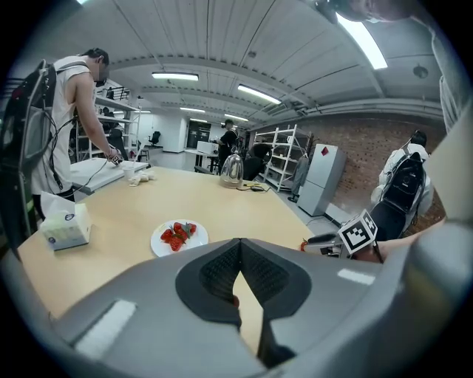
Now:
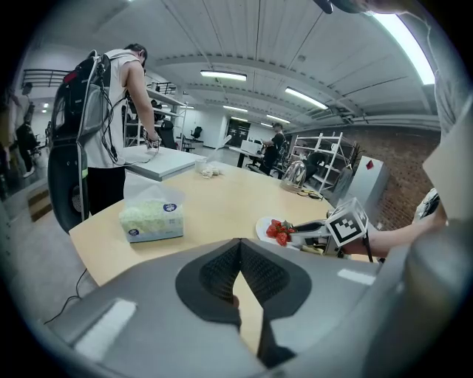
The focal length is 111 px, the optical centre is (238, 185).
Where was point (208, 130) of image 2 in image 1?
[167, 134]
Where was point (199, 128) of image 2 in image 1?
[157, 133]
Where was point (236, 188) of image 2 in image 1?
[161, 192]
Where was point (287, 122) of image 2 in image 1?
[245, 120]
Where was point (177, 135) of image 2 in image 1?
[133, 142]
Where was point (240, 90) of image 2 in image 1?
[195, 90]
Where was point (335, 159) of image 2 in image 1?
[292, 151]
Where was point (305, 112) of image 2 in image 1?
[261, 109]
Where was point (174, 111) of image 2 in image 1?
[128, 118]
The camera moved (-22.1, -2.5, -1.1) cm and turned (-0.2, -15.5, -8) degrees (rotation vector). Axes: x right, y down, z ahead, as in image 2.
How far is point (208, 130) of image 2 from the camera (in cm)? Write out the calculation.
Match in image 1: (167, 134)
Lens distortion: too large to triangulate
Estimated depth ≈ 519.2 cm
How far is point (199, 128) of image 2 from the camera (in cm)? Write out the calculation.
Match in image 1: (157, 133)
Lens distortion: too large to triangulate
Estimated depth ≈ 523.2 cm
